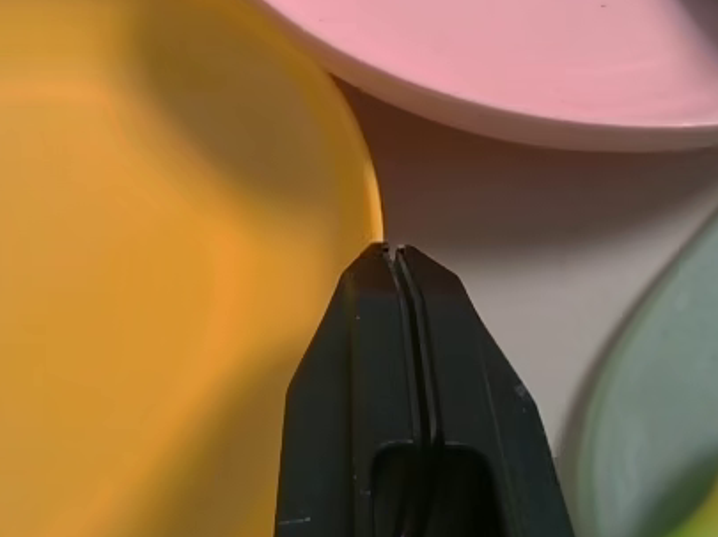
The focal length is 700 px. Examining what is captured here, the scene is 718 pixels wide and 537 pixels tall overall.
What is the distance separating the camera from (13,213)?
0.161 m

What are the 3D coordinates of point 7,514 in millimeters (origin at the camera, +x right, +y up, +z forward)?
(-66, -46, 131)

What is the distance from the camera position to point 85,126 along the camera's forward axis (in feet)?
0.570

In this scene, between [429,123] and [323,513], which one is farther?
[429,123]

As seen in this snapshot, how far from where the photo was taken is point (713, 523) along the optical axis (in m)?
0.112

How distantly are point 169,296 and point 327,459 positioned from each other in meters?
0.084

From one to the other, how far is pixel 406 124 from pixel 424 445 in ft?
0.410

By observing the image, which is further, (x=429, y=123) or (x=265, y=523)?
(x=429, y=123)

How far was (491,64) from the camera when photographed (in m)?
0.187

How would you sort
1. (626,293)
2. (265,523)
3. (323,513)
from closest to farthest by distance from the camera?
(323,513)
(265,523)
(626,293)

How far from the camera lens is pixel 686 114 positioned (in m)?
0.176

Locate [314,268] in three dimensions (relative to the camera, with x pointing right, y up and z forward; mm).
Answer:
(-10, 0, 148)

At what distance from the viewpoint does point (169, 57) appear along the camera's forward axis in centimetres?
17.8

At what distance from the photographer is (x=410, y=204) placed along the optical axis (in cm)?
17.9

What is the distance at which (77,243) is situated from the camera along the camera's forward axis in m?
0.157

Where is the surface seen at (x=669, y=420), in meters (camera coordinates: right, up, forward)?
(0.063, -0.031, 0.147)

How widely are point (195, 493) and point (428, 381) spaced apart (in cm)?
6.6

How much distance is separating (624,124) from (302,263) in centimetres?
7.1

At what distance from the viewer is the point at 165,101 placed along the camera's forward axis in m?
0.175

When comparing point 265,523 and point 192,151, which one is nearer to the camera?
point 265,523

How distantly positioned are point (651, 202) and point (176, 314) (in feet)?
0.380

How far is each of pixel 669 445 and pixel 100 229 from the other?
131mm

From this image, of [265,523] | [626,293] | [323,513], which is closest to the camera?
[323,513]
